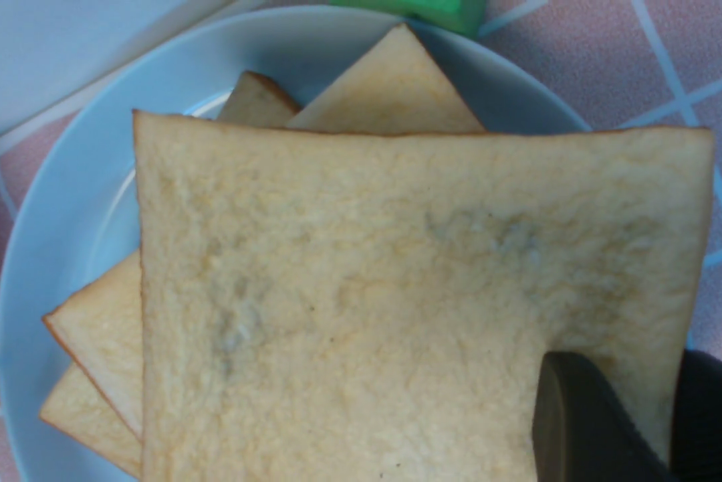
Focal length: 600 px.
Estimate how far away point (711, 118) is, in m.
0.169
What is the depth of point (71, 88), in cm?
20.1
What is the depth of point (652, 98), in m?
0.171
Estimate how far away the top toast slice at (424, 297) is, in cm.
11.4
